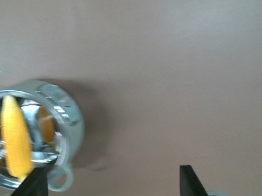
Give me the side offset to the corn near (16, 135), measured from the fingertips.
22.6 centimetres to the left

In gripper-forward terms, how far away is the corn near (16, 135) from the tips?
around 30.5 centimetres

